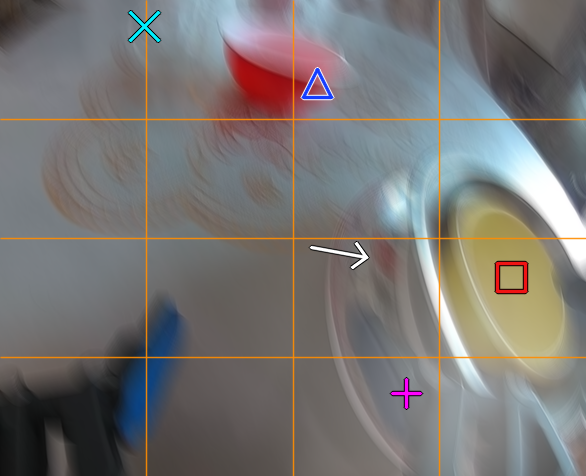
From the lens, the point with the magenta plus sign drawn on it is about 7.1 centimetres away.
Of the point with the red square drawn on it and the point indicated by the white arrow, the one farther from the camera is the point with the red square drawn on it.
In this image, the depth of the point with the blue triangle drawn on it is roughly 22.1 centimetres.
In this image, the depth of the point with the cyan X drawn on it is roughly 30.0 centimetres.
